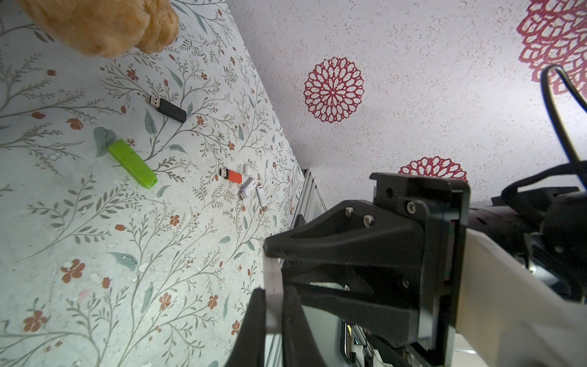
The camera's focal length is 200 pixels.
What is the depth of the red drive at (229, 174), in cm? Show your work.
Actual size ≈ 4.9 cm
Edge pixels: (219, 171), (242, 179)
Size in the image = √((242 - 219)² + (179 - 171)²) = 24 px
Distance from the camera = focal length × actual size / size in the image = 200 × 4.9 / 24 = 40.8 cm
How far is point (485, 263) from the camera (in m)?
0.101
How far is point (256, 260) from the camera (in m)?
0.400
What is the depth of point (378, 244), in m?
0.110
